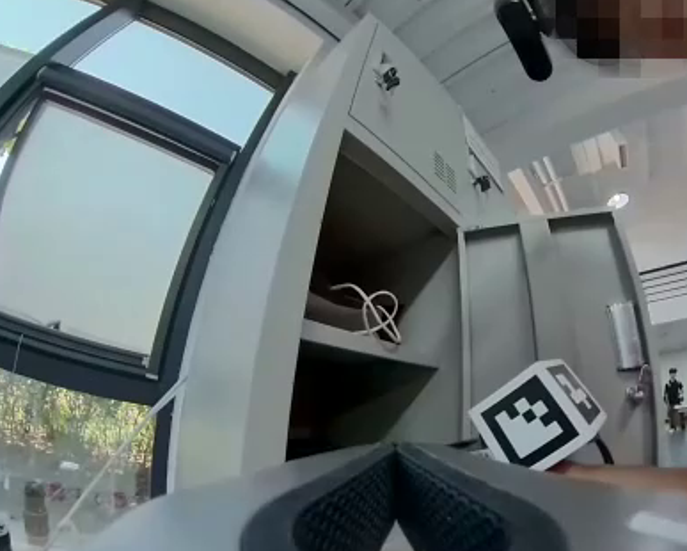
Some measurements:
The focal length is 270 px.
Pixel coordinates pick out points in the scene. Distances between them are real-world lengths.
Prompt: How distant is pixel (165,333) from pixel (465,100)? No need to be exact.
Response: 220 centimeters

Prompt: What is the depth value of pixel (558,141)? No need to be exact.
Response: 166 centimeters

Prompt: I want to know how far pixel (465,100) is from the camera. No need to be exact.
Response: 168 centimeters

